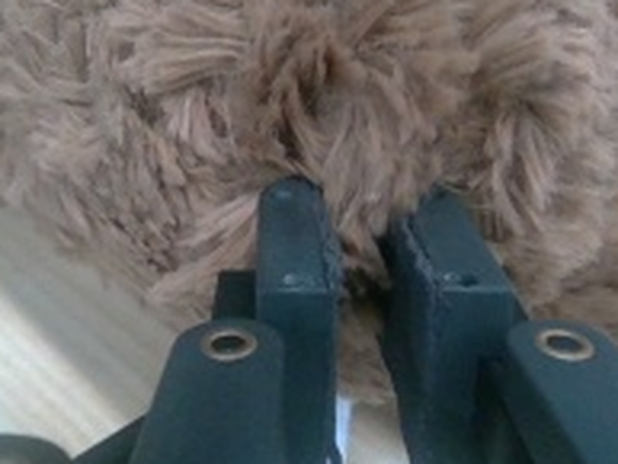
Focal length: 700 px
The segment joining the surface at 581,340 and the surface at 168,155 has a length of 6.3cm.
The distance from the camera to the surface at 504,180 is 9.7cm.
Of the surface at 244,30 and the surface at 581,340, the one sitting further away is the surface at 244,30.
As the crow flies, the surface at 244,30 to the surface at 504,180 is 4.2cm.
